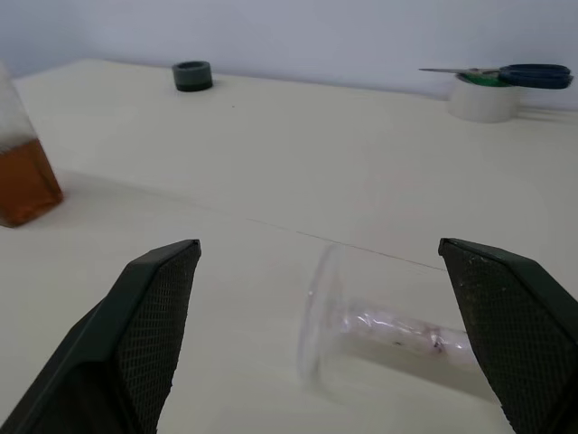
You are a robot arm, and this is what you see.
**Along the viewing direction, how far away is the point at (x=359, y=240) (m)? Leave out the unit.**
0.285

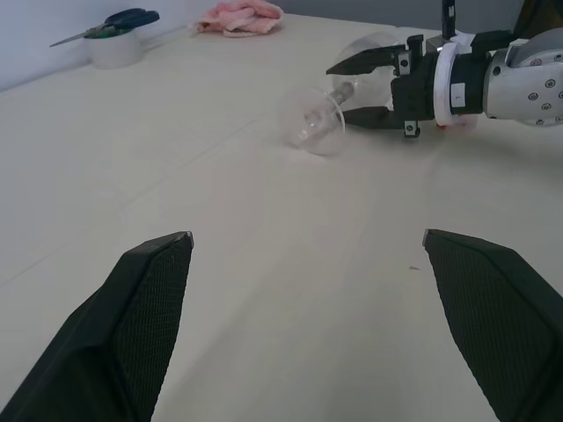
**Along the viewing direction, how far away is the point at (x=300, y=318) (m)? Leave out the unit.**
0.211

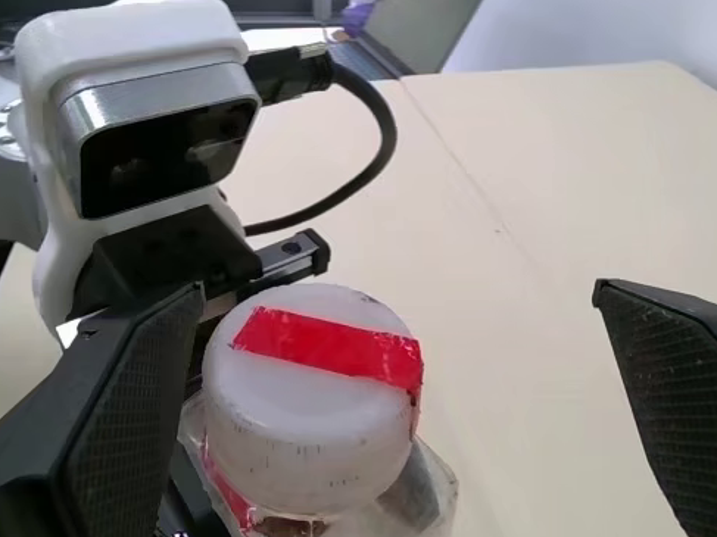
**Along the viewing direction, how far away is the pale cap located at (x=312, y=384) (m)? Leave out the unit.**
0.097

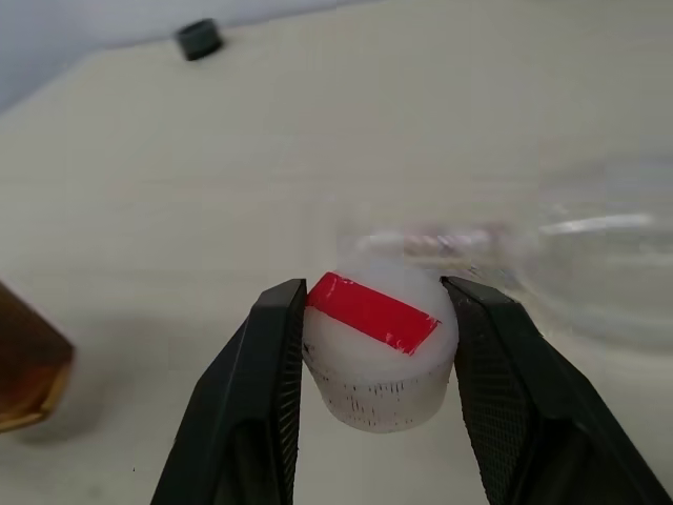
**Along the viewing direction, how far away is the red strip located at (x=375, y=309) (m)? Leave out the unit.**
0.084

